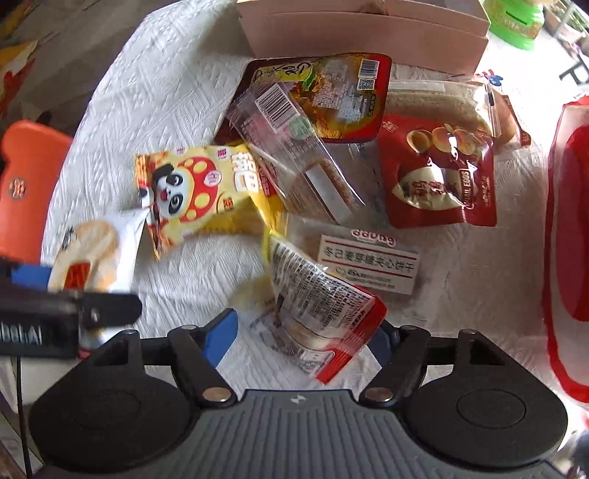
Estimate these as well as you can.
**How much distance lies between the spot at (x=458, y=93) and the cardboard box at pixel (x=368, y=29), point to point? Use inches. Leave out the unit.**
3.4

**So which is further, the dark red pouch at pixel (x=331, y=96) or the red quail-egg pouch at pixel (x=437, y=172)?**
dark red pouch

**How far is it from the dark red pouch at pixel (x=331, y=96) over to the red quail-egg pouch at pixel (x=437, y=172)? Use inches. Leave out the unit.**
3.4

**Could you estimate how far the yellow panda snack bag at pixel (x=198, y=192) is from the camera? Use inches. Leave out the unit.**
6.3

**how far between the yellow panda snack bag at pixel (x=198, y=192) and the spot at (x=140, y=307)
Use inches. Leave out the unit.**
3.1

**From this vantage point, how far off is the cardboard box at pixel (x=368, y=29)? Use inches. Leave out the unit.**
6.1

